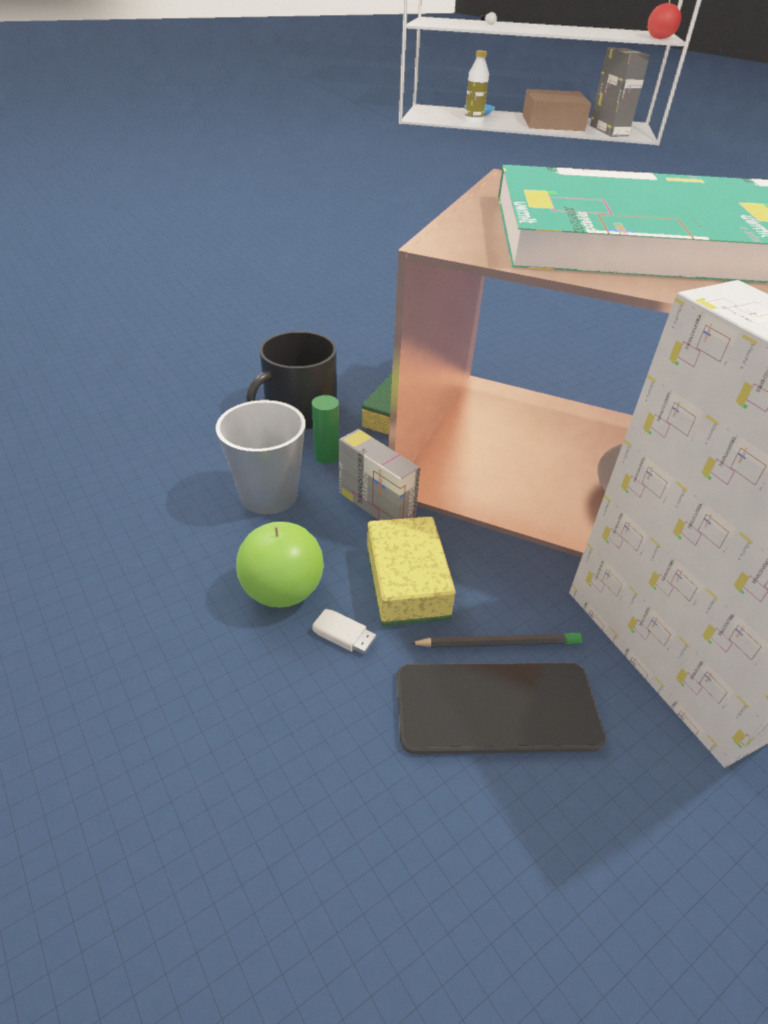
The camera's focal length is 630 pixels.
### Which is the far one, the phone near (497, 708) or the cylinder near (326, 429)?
The cylinder

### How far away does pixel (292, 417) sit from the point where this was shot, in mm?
618 mm

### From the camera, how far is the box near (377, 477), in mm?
595 mm

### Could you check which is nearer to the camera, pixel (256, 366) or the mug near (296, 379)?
The mug near (296, 379)

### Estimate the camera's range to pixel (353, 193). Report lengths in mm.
1416 mm

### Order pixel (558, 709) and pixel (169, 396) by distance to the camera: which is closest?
Pixel (558, 709)

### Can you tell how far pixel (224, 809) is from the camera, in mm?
419 mm

